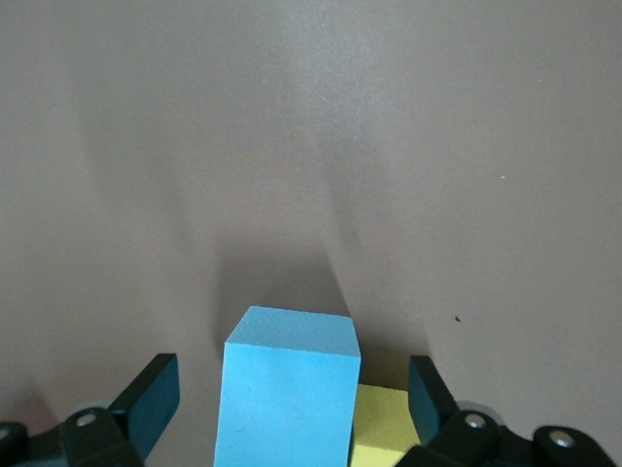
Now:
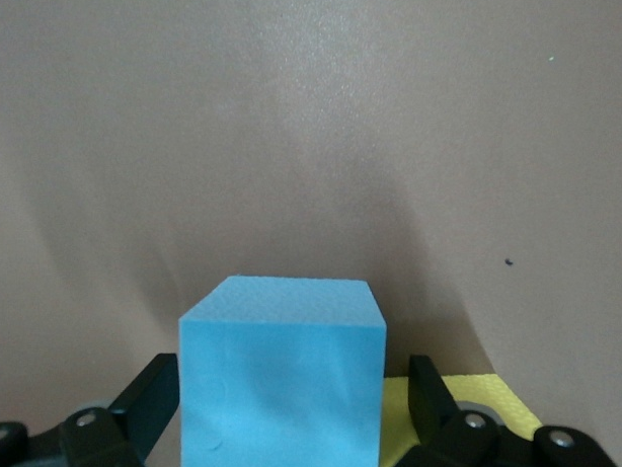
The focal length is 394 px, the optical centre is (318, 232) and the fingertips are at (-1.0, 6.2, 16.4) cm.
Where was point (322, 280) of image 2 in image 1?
[319, 314]
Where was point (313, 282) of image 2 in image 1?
[312, 315]
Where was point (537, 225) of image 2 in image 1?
[481, 294]
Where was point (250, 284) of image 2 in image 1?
[267, 314]
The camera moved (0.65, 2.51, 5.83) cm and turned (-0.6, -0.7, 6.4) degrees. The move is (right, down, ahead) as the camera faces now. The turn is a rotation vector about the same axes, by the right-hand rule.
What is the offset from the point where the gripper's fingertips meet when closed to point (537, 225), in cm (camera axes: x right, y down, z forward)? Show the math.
Match in image 1: (481, 294)
Lens distortion: small
Without the rotation = (481, 294) rotated by (0.6, 0.7, -6.4) degrees = (492, 271)
Disparity in y = 271 - 225 = 46 px
Pixels from centre = 271 - 232 = 39 px
Depth = (focal length · move down - pixels from centre · move ahead) / disparity = (394 · 2.51 - 39 · 5.83) / 46 = (988.94 - 227.37) / 46 = 761.57 / 46 = 16.6 cm
Right of the camera = (x - centre x) · depth / focal length = (537 - 318) · 16.6 / 394 = 9.2 cm
Down from the camera = (y - centre y) · depth / focal length = (225 - 232) · 16.6 / 394 = -0.3 cm
Offset = (right, down, depth) - fingertips = (9.2, -0.3, 16.6) - (-1.0, 6.2, 16.4) = (10.2, -6.5, 0.2) cm
If I closed now, would that point be between the fingertips? no
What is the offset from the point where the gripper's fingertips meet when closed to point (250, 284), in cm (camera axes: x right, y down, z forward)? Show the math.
Match in image 1: (267, 314)
Lens distortion: small
Without the rotation = (267, 314) rotated by (0.6, 0.7, -6.4) degrees = (281, 314)
Disparity in x = 281 - 250 = 31 px
Pixels from centre = 281 - 318 = -37 px
Depth = (focal length · move right - pixels from centre · move ahead) / disparity = (394 · 0.65 - (-37) · 5.83) / 31 = (256.1 - (-215.71)) / 31 = 471.81 / 31 = 15.2 cm
Right of the camera = (x - centre x) · depth / focal length = (250 - 318) · 15.2 / 394 = -2.6 cm
Down from the camera = (y - centre y) · depth / focal length = (284 - 232) · 15.2 / 394 = 2.0 cm
Offset = (right, down, depth) - fingertips = (-2.6, 2.0, 15.2) - (-1.0, 6.2, 16.4) = (-1.6, -4.2, -1.2) cm
If I closed now, would that point be between the fingertips? no
